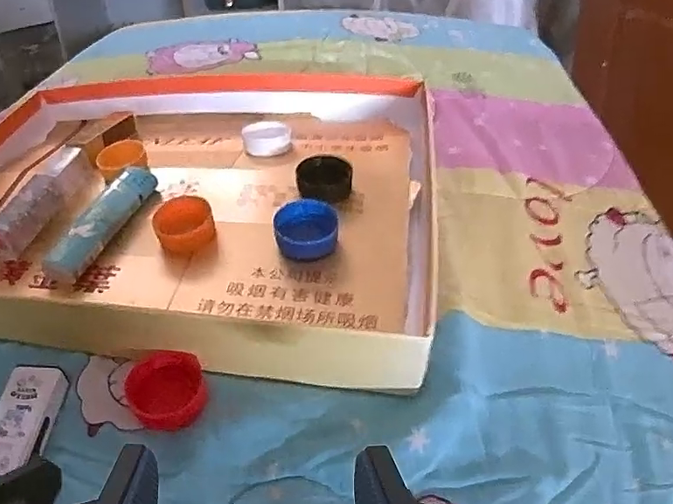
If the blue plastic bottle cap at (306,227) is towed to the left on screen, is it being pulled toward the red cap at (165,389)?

yes

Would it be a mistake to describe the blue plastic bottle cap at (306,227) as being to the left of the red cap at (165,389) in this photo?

yes

